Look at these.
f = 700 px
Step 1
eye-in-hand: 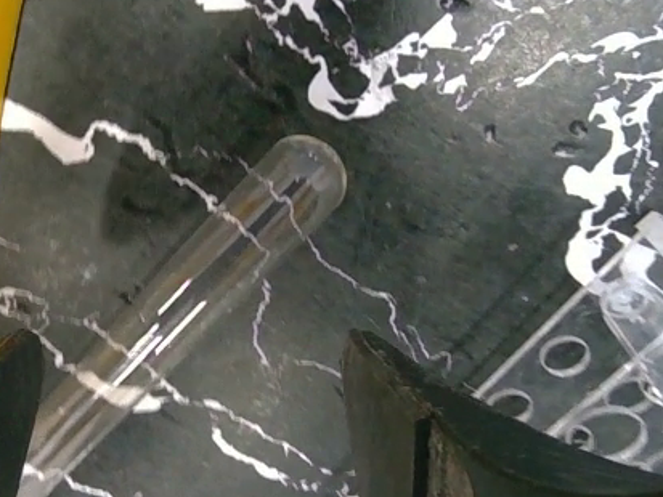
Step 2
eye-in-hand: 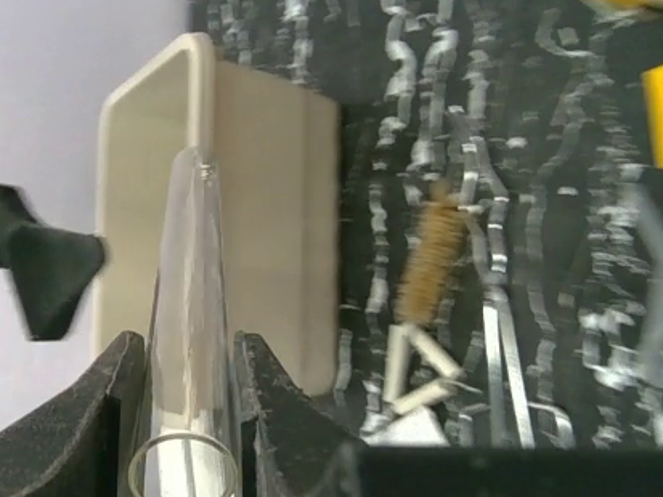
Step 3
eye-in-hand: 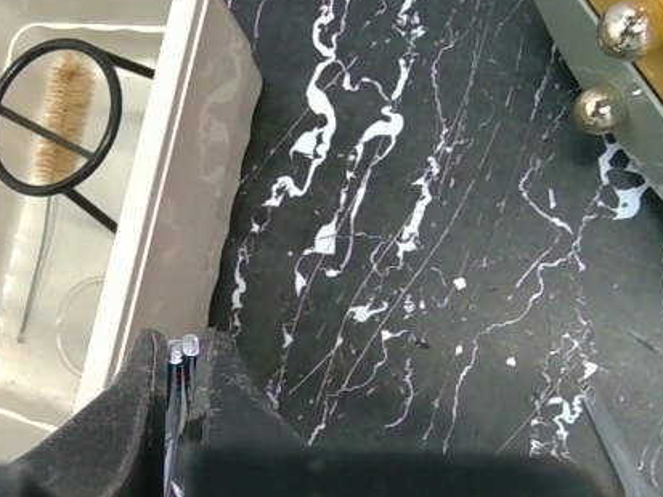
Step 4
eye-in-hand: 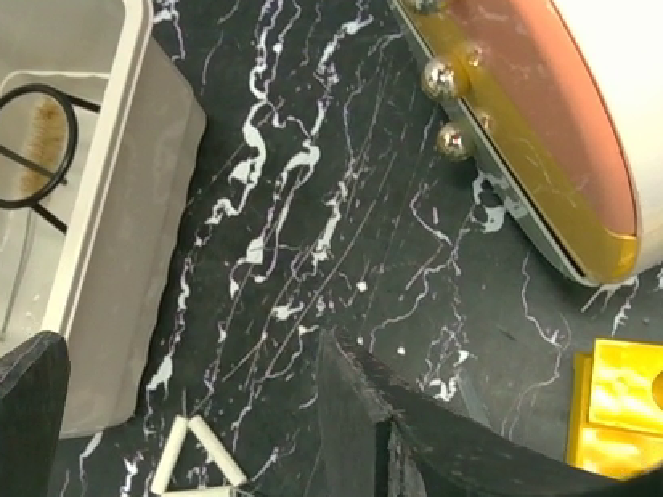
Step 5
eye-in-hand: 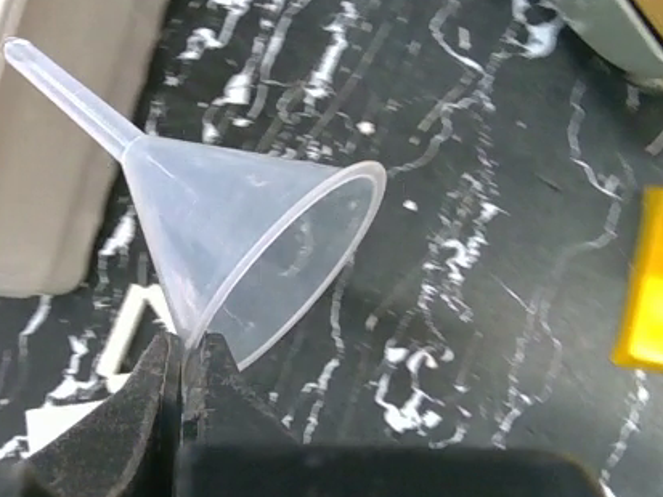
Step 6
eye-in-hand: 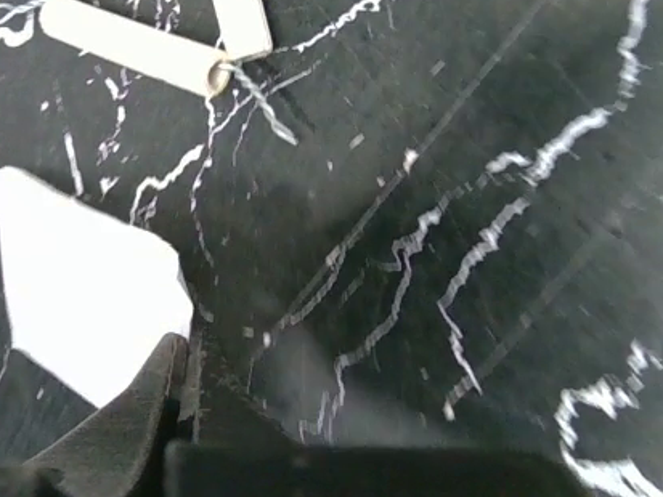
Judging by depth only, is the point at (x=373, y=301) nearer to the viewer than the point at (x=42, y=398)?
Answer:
Yes
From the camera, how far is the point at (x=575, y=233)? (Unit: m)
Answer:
Approximately 0.148 m
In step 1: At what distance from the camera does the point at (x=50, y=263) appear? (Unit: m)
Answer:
Approximately 0.163 m
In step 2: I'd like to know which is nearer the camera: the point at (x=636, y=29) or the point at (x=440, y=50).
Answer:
The point at (x=636, y=29)
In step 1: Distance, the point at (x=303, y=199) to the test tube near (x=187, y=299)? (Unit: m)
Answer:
Approximately 0.039 m
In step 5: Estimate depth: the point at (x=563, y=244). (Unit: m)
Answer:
Approximately 0.334 m
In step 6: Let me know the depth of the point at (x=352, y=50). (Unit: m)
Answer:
Approximately 0.155 m
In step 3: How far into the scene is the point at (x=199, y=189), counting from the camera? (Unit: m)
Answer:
Approximately 0.359 m
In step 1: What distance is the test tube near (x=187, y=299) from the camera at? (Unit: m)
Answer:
Approximately 0.168 m
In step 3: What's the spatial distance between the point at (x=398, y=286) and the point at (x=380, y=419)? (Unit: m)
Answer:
Approximately 0.075 m
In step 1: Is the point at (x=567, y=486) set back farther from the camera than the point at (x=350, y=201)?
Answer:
No
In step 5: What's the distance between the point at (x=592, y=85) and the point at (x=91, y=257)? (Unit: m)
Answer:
Approximately 0.282 m
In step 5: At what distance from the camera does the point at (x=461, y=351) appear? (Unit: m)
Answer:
Approximately 0.336 m
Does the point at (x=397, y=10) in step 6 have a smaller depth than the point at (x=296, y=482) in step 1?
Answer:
Yes
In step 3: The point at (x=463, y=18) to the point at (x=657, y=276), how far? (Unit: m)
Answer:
Approximately 0.177 m
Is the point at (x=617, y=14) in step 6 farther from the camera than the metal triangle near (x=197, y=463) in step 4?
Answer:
No
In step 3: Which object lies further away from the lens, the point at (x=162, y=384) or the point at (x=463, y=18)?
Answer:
The point at (x=463, y=18)
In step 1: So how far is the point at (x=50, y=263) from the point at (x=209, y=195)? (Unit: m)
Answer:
Approximately 0.045 m
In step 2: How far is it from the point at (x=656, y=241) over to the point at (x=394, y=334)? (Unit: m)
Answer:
Approximately 0.191 m
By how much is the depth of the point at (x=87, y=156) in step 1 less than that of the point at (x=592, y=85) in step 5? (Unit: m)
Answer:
0.193 m
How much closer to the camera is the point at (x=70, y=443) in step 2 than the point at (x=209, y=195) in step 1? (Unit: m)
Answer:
0.076 m
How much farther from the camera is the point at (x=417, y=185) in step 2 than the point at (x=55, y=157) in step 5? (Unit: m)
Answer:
0.170 m
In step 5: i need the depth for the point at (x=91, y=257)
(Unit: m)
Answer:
Approximately 0.404 m
